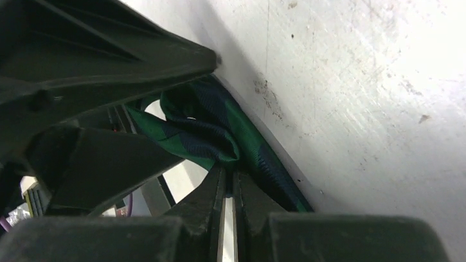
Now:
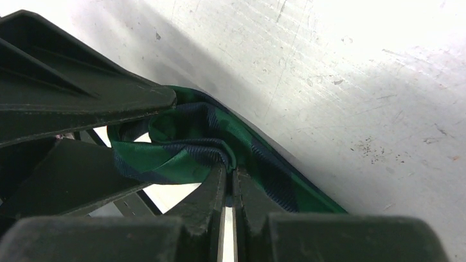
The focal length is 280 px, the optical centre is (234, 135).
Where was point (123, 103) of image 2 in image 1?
moved
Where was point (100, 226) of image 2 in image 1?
on the gripper
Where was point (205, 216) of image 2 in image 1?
on the gripper
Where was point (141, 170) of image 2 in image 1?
moved
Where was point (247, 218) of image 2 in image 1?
on the gripper
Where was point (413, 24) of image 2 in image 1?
out of view
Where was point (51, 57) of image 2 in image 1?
moved
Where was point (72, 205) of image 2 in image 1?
moved
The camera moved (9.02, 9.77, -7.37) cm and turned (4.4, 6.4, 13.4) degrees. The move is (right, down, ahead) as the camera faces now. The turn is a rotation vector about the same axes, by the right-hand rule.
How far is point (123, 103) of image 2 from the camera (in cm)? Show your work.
Same point in image 1: it moved, so can't triangulate
Depth by eye ≈ 12.7 cm
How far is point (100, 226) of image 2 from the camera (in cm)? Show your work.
Same point in image 1: it moves with the camera, so can't triangulate
Depth by eye ≈ 3.3 cm
